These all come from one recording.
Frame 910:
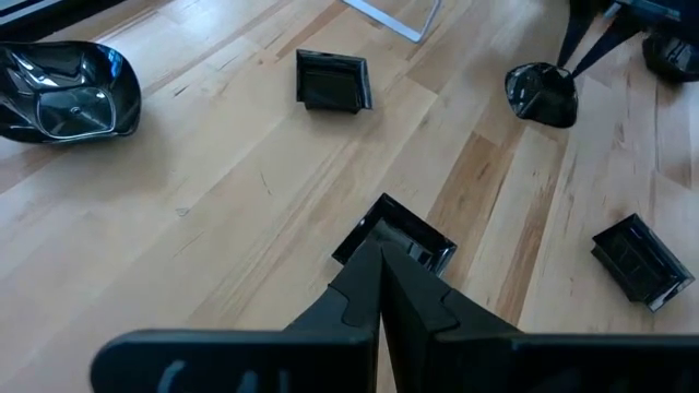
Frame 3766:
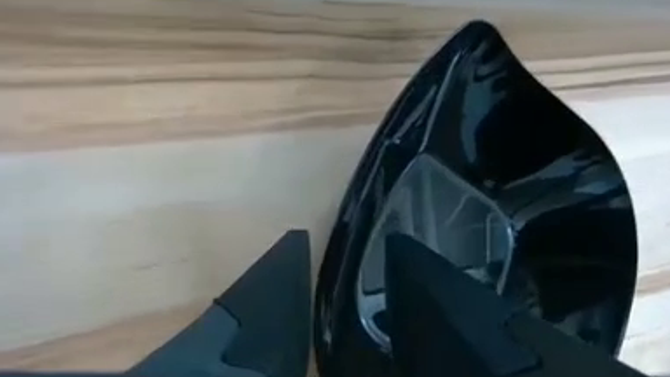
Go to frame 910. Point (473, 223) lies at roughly 27 centimetres from the camera.
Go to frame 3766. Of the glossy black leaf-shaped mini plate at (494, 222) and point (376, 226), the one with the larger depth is the glossy black leaf-shaped mini plate at (494, 222).
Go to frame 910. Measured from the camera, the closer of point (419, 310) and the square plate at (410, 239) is point (419, 310).
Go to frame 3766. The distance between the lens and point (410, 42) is 14 centimetres.
